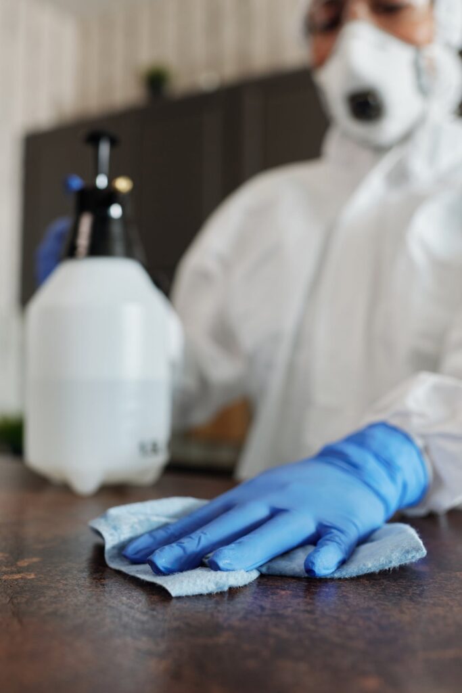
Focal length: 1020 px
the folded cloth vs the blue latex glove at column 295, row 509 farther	blue latex glove
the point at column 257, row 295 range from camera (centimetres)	124.8
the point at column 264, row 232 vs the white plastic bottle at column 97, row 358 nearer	white plastic bottle at column 97, row 358
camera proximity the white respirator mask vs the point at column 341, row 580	point at column 341, row 580
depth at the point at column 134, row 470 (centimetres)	85.1
